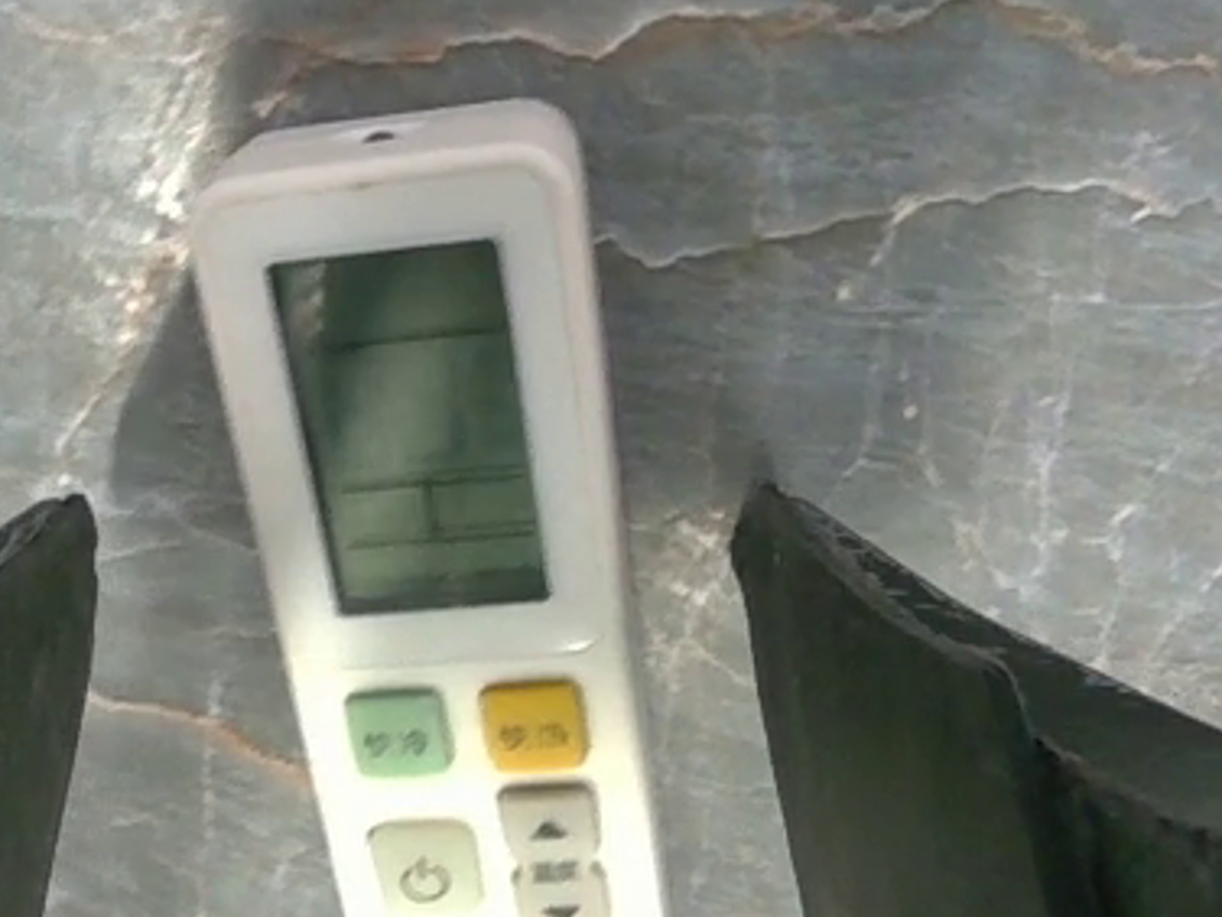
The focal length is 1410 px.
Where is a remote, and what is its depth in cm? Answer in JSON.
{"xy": [385, 229], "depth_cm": 12.2}
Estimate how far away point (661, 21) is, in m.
0.13
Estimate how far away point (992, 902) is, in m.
0.09
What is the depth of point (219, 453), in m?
0.16
